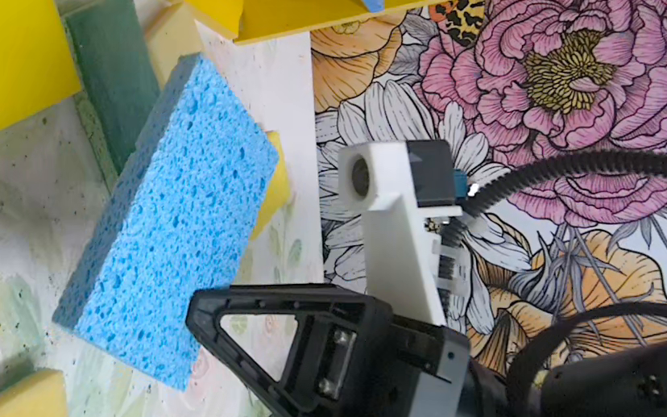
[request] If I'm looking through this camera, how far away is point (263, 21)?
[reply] Roughly 20.7 inches.
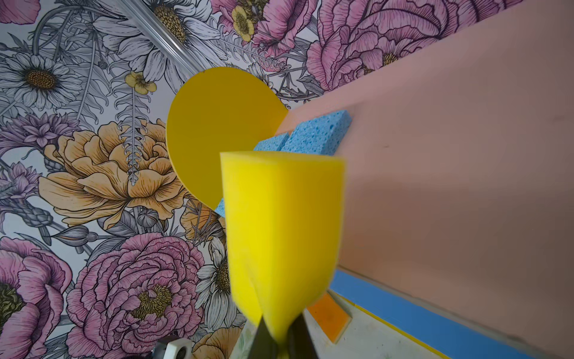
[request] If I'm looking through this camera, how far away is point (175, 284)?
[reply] Roughly 24.4 inches.
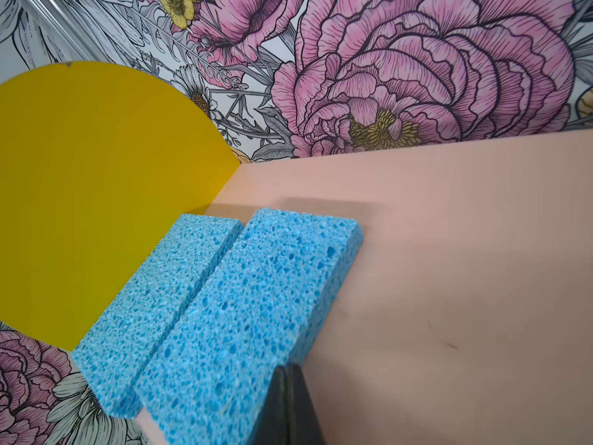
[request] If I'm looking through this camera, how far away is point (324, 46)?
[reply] Roughly 12.4 inches.
